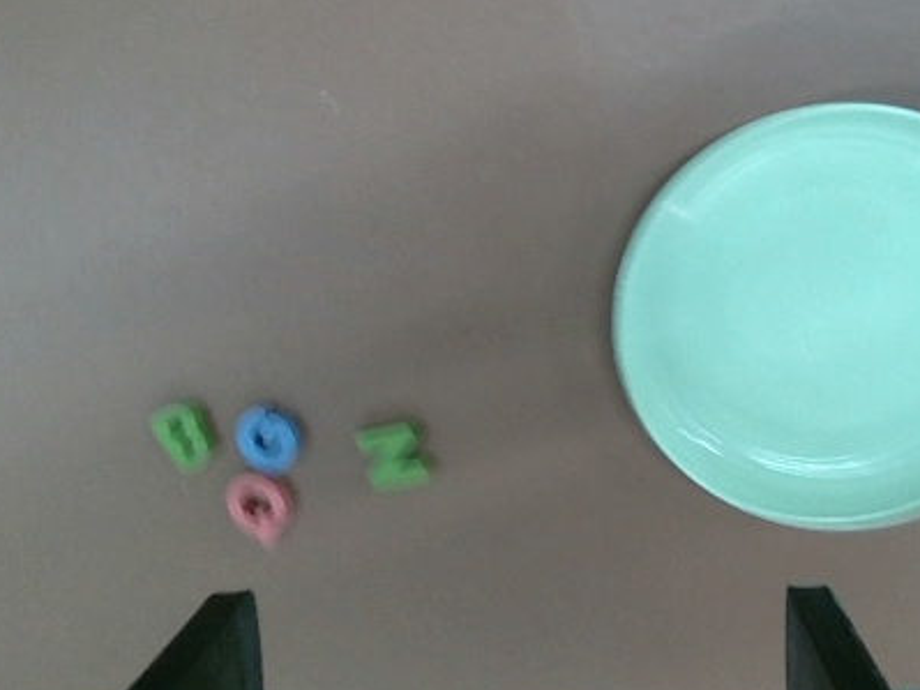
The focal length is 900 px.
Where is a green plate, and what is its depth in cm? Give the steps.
Location: (845, 310)
Endpoints: (846, 105), (846, 527)
Size in pixels = 527 − 105 = 422 px
True size ≈ 20.1 cm
Depth = focal length × true size / size in pixels = 900 × 20.1 / 422 = 42.9 cm
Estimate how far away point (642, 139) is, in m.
0.409
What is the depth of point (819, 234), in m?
0.409
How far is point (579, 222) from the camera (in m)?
0.422
